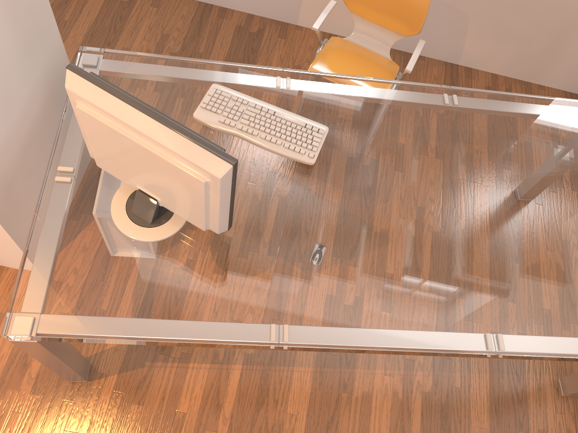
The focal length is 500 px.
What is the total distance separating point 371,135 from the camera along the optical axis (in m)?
1.87

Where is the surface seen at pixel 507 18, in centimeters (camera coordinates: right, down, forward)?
(125, -113, 286)

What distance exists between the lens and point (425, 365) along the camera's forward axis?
227 cm

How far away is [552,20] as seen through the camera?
2819 mm

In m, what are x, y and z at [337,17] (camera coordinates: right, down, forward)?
(0.30, -1.22, 3.06)

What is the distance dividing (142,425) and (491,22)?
9.13 feet

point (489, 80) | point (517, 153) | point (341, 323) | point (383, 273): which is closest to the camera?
point (341, 323)

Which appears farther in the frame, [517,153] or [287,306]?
[517,153]

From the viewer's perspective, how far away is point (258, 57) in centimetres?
299

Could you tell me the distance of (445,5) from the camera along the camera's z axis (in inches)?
112

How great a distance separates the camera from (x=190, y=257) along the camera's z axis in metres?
1.55

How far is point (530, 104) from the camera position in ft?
6.80

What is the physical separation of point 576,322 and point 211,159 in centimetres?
129

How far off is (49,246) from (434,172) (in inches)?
51.9

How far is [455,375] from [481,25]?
1.99 meters

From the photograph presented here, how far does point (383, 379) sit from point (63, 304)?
1398 mm

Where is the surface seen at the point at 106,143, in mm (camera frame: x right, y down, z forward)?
(-513, -206, 1410)

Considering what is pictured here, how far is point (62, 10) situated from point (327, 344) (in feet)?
8.51

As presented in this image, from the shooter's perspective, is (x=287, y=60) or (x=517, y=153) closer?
(x=517, y=153)

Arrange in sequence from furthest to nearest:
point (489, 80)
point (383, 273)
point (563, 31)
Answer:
point (489, 80), point (563, 31), point (383, 273)

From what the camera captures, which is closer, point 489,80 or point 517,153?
point 517,153

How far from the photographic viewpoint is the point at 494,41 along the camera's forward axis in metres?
3.01

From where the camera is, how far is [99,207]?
158cm
